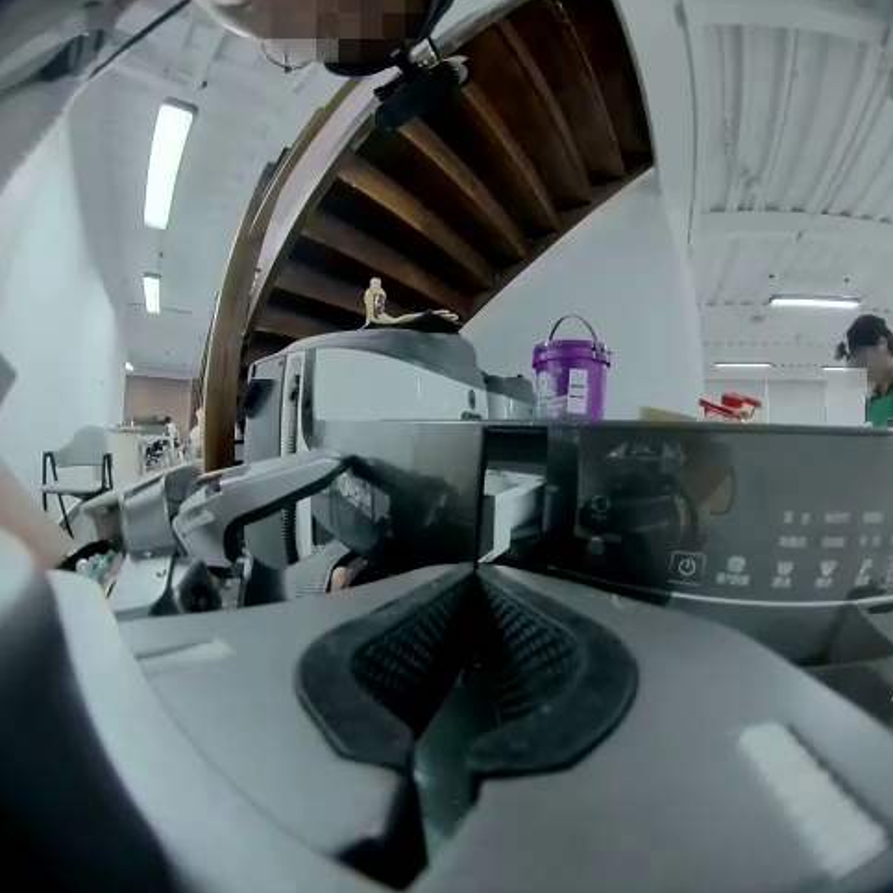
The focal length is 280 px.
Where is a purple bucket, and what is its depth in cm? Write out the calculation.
Position in the image: (570, 368)
Edge pixels: (533, 366), (607, 366)
Size in pixels = 607 - 533 = 74 px
True size ≈ 14.9 cm
Distance = focal length · true size / size in pixels = 280 · 14.9 / 74 = 56.4 cm
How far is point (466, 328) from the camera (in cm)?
188.1
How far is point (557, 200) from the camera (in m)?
1.39
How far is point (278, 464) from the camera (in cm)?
14.9
